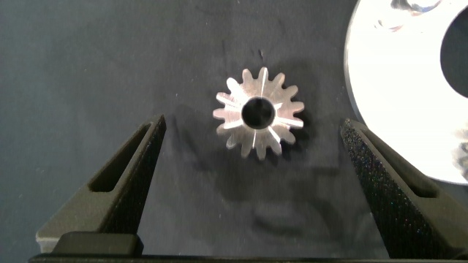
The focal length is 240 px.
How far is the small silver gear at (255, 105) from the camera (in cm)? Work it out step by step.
Real span ≈ 4.1 cm
Edge pixels: (245, 69), (268, 146)
Span in the image = √((268 - 245)² + (146 - 69)²) = 80 px
Depth = focal length · real span / span in the image = 240 · 4.1 / 80 = 12.3 cm
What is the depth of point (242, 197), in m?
0.142
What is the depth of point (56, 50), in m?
0.135
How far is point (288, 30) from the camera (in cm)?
12.5
